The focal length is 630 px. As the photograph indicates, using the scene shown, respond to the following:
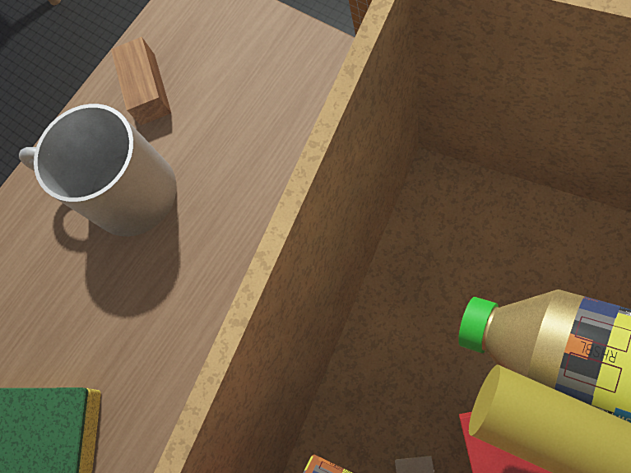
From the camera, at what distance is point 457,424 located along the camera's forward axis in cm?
46.5

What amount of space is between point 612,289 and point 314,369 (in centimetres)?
23.1

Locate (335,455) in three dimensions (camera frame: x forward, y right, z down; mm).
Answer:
(473, 15, 164)

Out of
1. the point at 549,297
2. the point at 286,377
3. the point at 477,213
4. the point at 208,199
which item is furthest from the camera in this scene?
the point at 208,199

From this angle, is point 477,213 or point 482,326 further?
point 477,213

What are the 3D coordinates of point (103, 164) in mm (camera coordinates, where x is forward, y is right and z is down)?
(584, -196, -66)

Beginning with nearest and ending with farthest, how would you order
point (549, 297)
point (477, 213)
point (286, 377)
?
point (549, 297)
point (286, 377)
point (477, 213)

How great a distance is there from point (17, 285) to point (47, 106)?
99.1 centimetres

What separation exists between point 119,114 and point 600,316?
14.77 inches

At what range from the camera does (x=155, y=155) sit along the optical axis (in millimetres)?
534

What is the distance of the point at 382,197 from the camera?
0.471 m

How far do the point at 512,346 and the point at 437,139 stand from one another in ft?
0.731

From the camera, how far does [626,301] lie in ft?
1.541

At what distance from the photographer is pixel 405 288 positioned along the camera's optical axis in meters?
0.502

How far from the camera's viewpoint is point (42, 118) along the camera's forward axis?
1428 mm

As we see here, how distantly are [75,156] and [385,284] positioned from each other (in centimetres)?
28.8

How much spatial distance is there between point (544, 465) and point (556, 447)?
0.013 metres

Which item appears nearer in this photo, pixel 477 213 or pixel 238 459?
pixel 238 459

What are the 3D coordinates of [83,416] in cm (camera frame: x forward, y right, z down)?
(49.5, -18.2, 14.1)

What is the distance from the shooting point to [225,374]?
28.5 centimetres

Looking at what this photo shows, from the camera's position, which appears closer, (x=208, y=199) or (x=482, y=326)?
(x=482, y=326)

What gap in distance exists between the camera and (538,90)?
0.389 metres

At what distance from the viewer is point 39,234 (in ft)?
1.910
